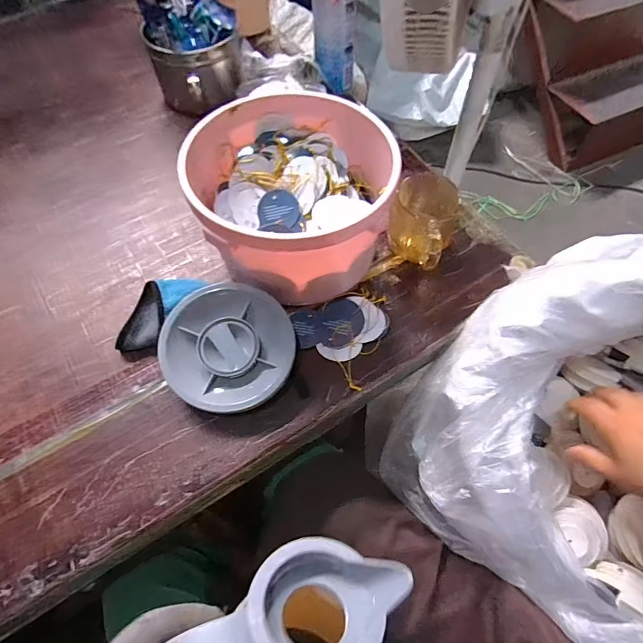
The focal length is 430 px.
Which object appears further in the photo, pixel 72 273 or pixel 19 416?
pixel 72 273

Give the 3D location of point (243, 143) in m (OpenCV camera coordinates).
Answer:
(-0.091, -0.208, 0.531)

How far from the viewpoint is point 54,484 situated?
1.323ft

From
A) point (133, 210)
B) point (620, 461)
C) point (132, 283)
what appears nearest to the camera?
point (620, 461)

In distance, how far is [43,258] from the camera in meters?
0.552

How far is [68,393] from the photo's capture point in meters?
0.455

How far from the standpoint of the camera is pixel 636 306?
38.0 centimetres

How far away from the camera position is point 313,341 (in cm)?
48.6

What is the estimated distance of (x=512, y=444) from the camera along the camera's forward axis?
421 mm

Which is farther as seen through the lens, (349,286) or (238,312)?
(349,286)

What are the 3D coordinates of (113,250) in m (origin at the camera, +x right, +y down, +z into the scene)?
(-0.261, -0.086, 0.560)

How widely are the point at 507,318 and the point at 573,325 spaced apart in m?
0.061

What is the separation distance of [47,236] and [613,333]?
66.9 cm

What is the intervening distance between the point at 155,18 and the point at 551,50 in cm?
163.6

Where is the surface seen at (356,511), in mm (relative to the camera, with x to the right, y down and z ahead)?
(42, 225, 482)

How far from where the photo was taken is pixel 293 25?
1196 mm

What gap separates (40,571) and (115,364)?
0.203 m

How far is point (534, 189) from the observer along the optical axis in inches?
64.96

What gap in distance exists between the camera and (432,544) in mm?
444

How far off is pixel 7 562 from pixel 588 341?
57.9 centimetres

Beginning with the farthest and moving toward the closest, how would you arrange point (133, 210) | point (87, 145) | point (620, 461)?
1. point (87, 145)
2. point (133, 210)
3. point (620, 461)

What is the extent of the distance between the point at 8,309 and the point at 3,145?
0.995 feet

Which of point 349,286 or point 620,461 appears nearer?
point 620,461
